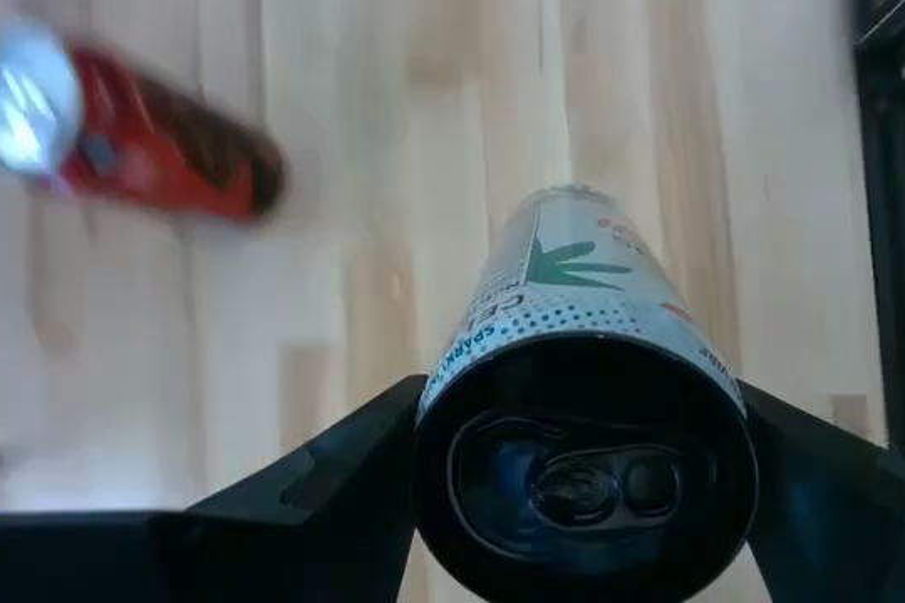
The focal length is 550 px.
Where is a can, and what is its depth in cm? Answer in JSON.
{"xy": [91, 128], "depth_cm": 20.2}
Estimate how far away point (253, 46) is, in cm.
32.2
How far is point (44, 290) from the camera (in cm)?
34.5
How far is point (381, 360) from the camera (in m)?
0.302
